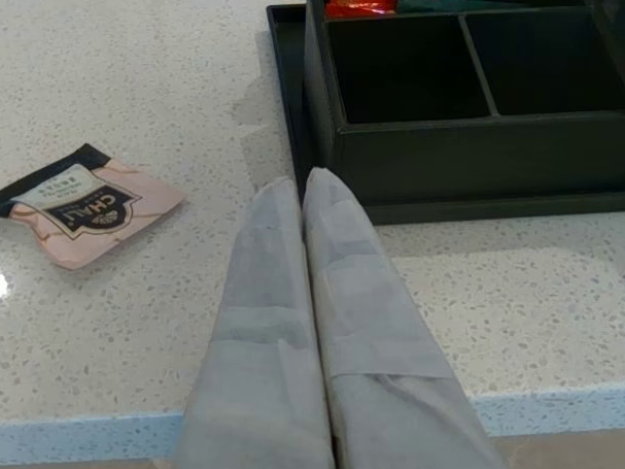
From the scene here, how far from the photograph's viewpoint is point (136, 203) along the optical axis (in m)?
0.376

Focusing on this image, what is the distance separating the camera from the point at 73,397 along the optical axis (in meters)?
0.292

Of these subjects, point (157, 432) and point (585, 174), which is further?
point (585, 174)

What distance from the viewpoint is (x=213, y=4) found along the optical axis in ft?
1.817

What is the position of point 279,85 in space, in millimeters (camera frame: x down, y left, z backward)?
(-106, 25, -474)

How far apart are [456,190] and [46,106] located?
0.279 m

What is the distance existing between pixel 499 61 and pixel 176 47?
24.3 centimetres

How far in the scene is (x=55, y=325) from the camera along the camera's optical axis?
1.049ft

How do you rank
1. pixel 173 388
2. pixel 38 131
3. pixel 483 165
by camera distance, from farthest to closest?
pixel 38 131 > pixel 483 165 > pixel 173 388

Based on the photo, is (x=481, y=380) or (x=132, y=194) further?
(x=132, y=194)

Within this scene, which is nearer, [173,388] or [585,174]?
[173,388]

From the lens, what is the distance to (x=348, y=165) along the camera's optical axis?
0.337 metres

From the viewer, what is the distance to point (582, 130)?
0.344 metres

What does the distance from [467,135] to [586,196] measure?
89 mm

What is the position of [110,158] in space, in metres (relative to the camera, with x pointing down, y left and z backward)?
(-0.048, 0.128, -0.409)

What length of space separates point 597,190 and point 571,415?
129 mm

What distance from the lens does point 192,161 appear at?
0.411 metres

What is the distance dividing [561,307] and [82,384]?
23.5 cm

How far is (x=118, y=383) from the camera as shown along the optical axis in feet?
0.982

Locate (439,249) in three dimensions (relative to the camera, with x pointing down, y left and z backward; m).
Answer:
(0.008, -0.066, -0.369)

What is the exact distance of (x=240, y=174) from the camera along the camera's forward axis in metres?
0.405

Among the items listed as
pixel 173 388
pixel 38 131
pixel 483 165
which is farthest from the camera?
pixel 38 131

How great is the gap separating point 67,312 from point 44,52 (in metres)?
0.260
